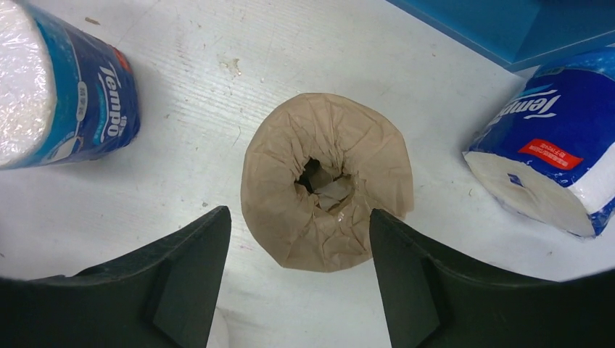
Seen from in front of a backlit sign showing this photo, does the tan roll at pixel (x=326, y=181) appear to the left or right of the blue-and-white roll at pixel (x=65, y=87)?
right
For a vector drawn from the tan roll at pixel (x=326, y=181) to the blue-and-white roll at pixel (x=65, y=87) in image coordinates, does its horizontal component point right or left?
left
